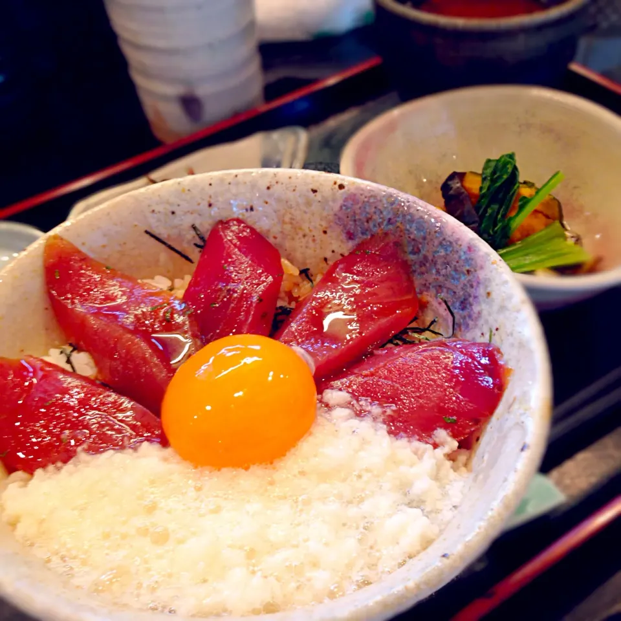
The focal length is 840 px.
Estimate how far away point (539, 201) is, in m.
0.34
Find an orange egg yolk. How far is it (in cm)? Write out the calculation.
Location: (239, 403)
Edge pixels: (164, 429), (312, 377)
Span in the image = √((312 - 164)² + (429 - 377)²) = 157 px
Real span ≈ 4.0 cm
Distance = focal length × real span / span in the image = 840 × 4.0 / 157 = 21.4 cm
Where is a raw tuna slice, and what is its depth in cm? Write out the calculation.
Location: (429, 387)
Edge pixels: (319, 387), (504, 385)
Span in the image = √((504 - 319)² + (387 - 385)²) = 185 px
Real span ≈ 4.9 cm
Distance = focal length × real span / span in the image = 840 × 4.9 / 185 = 22.2 cm
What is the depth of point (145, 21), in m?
0.38
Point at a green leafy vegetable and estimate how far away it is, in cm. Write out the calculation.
Location: (544, 251)
Edge pixels: (500, 255), (581, 246)
Span in the image = √((581 - 500)² + (255 - 246)²) = 81 px
Real span ≈ 3.2 cm
Distance = focal length × real span / span in the image = 840 × 3.2 / 81 = 33.2 cm
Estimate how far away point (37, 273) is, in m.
0.23
